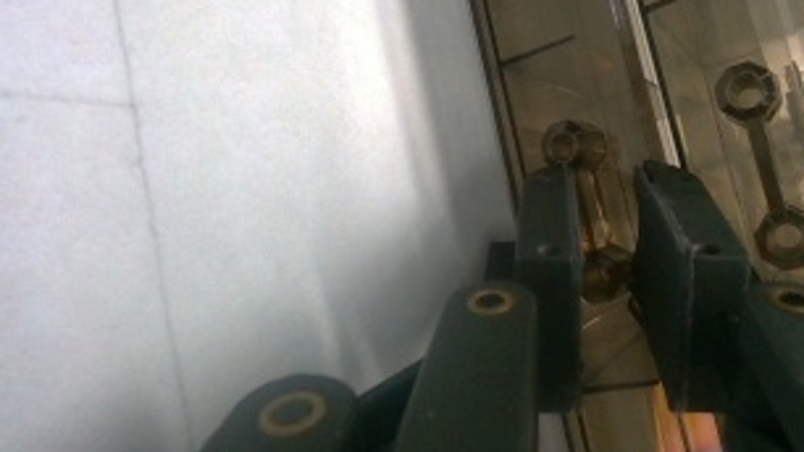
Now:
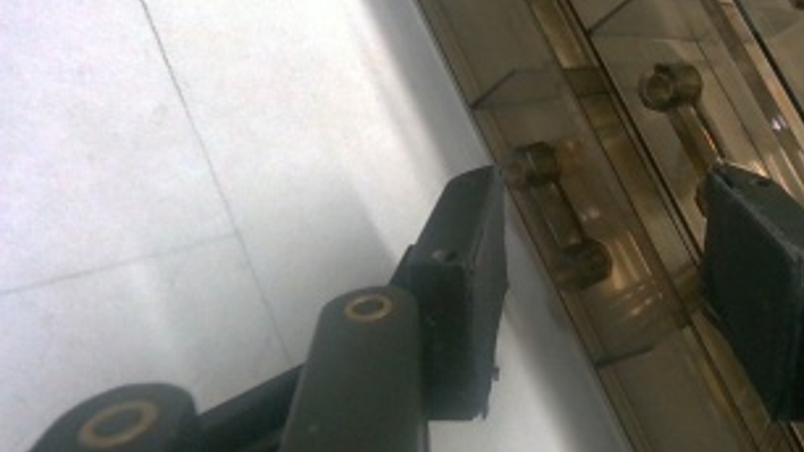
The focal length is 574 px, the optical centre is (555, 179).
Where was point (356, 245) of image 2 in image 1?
[305, 181]
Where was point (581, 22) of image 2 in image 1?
out of view
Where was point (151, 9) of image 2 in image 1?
out of view
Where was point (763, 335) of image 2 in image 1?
on the gripper
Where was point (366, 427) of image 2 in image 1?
on the gripper
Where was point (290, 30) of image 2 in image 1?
out of view
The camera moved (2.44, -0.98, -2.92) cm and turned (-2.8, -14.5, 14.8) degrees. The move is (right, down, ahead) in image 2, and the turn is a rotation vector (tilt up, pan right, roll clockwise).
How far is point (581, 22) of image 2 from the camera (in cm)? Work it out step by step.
Match in image 1: out of view, so can't triangulate
Estimated depth ≈ 12.2 cm
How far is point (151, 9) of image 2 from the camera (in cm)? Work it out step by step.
Match in image 1: out of view, so can't triangulate
Estimated depth ≈ 10.6 cm
